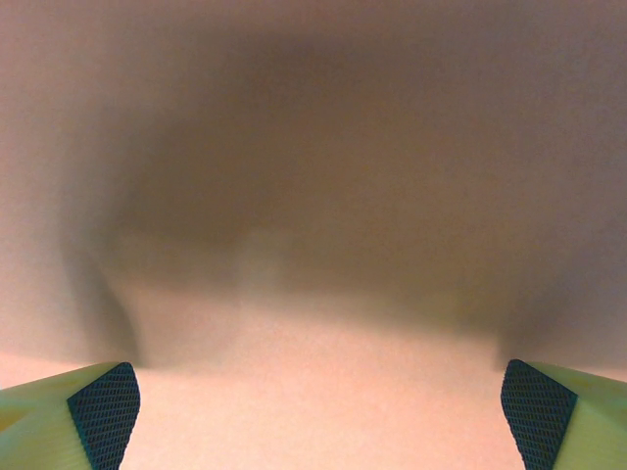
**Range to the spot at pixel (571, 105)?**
7 cm

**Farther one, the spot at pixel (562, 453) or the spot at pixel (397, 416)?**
The spot at pixel (397, 416)

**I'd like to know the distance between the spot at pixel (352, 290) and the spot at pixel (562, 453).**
5 cm

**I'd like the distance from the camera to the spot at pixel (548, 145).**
8 cm

